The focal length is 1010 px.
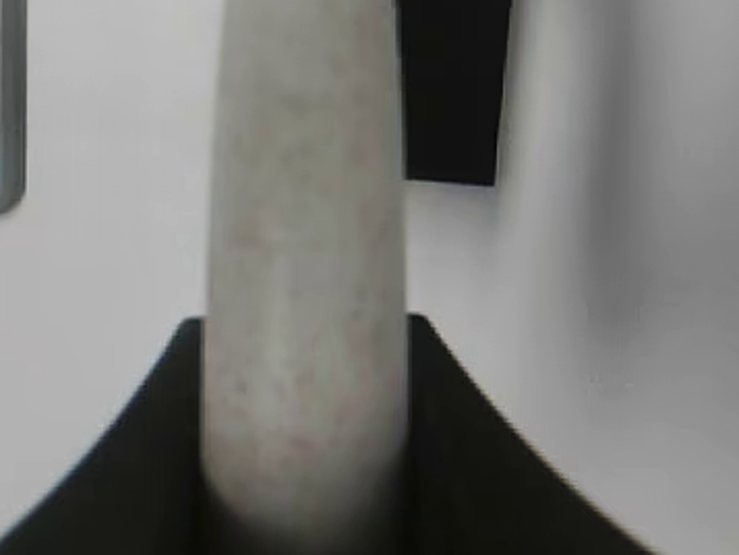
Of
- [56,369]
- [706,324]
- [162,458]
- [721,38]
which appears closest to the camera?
[162,458]

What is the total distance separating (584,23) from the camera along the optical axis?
27.7 cm

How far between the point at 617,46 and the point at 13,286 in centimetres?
19.5

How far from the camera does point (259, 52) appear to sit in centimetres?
8.9

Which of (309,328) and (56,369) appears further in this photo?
(56,369)

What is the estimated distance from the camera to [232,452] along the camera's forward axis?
91 millimetres

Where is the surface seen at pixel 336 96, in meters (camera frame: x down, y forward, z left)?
(-0.016, 0.089, 0.003)

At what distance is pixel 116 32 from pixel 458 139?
105 mm

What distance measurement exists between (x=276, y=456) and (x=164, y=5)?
0.738 feet

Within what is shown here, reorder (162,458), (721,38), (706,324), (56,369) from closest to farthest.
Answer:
1. (162,458)
2. (721,38)
3. (706,324)
4. (56,369)

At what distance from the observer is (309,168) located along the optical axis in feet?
0.29

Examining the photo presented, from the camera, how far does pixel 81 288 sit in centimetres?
31.4

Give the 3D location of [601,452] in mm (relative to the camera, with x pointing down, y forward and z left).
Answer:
(51, 312, -68)

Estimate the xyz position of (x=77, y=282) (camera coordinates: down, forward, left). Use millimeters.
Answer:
(2, 314, 91)

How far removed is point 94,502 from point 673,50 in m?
0.24

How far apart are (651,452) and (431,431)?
0.23m

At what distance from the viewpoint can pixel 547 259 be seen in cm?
29.7

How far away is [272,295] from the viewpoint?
8.9cm

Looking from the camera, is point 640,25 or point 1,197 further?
point 1,197

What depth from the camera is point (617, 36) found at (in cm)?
27.7

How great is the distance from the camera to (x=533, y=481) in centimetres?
8.5

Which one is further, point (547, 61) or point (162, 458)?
point (547, 61)
